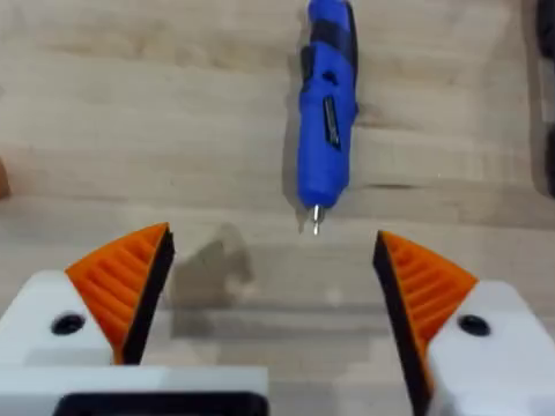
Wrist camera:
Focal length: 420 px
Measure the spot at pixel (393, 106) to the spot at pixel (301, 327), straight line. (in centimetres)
23.5
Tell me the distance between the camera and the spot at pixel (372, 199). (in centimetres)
40.8
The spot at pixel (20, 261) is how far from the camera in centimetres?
34.2
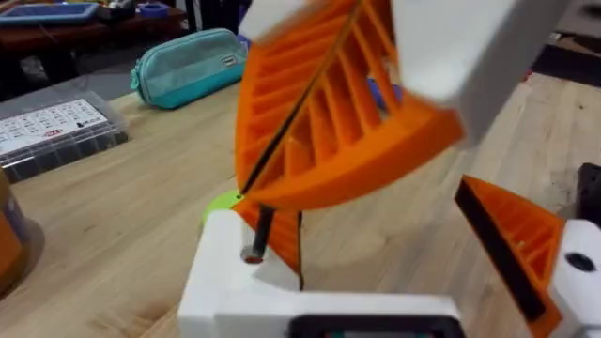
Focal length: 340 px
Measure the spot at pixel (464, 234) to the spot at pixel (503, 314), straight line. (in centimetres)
9.8
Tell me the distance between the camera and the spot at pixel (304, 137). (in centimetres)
12.1
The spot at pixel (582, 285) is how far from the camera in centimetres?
8.4
